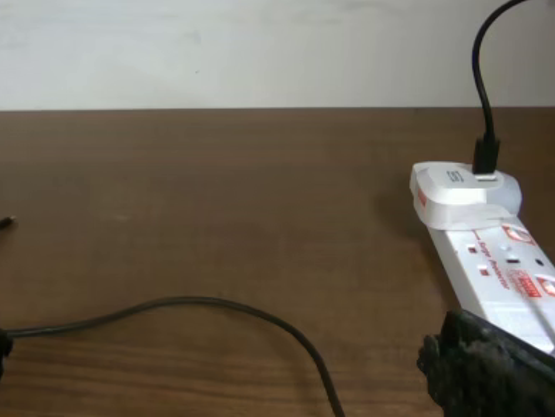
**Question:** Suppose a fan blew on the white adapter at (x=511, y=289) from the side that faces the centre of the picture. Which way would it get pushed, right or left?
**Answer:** right

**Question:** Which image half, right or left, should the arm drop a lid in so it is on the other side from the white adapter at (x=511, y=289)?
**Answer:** left

